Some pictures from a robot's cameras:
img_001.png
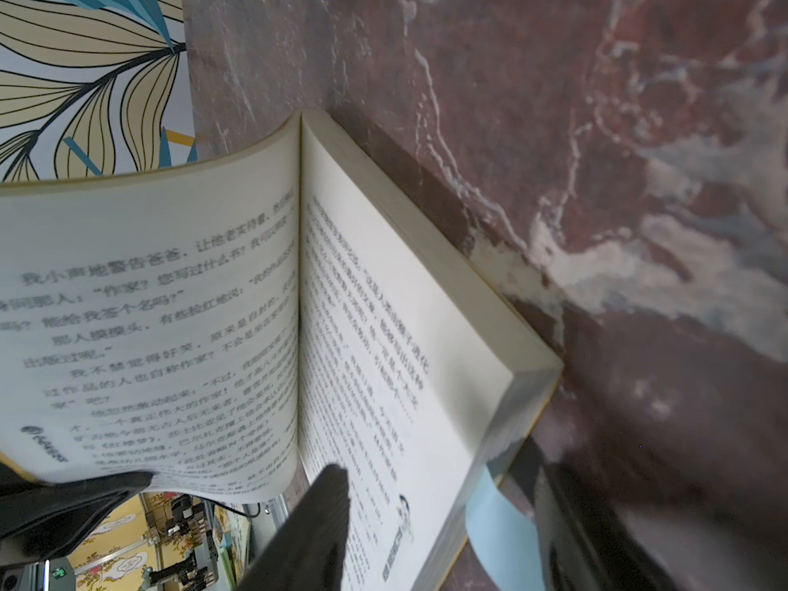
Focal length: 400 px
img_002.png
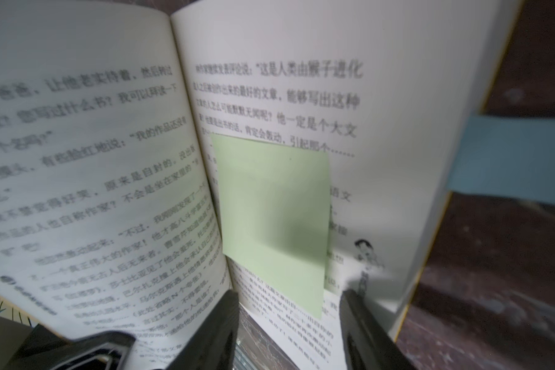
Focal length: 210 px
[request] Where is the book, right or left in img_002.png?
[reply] Right.
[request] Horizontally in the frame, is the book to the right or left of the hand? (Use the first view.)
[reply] Left.
